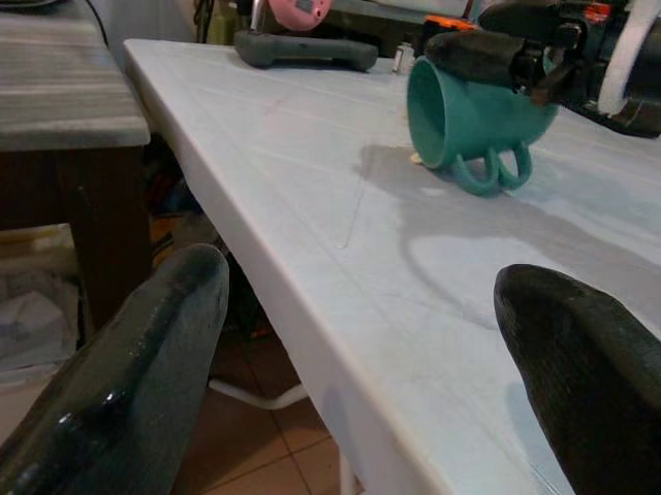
1. How far back is the surface at (x=541, y=310) relative to the surface at (x=154, y=380), as seen by the camera? Roughly is fine. Don't use digits.
Two centimetres
2. Depth estimate for the surface at (x=312, y=176), please. Roughly is fine. Don't use digits.
Twenty-nine centimetres
3. I'd like the distance from the camera to the surface at (x=402, y=288). Roughly is fine. Don't use digits.
Twenty centimetres
4. I'd like the distance from the camera to the surface at (x=554, y=203). Roughly is fine. Don't use digits.
Thirty-three centimetres
5. Does the surface at (x=473, y=396) appear closer to the camera than the surface at (x=463, y=292) in this picture?
Yes
6. Please give distance of the surface at (x=312, y=176) from the surface at (x=154, y=380). Roughly is fine. Don't use digits.
Twenty-four centimetres
7. how far between the surface at (x=554, y=203) and the surface at (x=402, y=288)
Roughly is fine. Don't use digits.
Nineteen centimetres
